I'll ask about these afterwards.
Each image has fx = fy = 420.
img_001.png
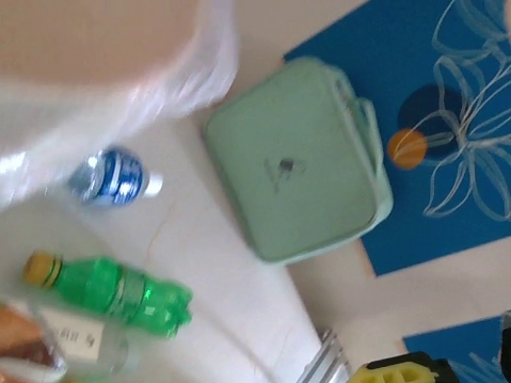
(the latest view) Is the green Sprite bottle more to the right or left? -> Left.
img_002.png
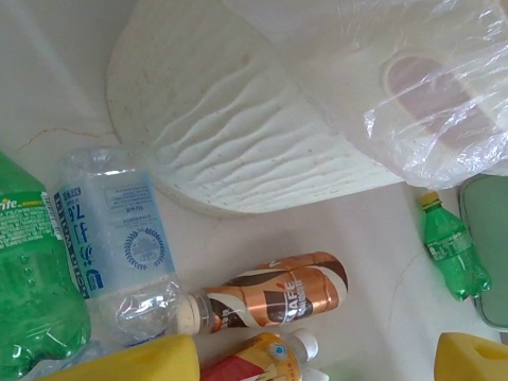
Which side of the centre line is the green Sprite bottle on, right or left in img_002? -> Right.
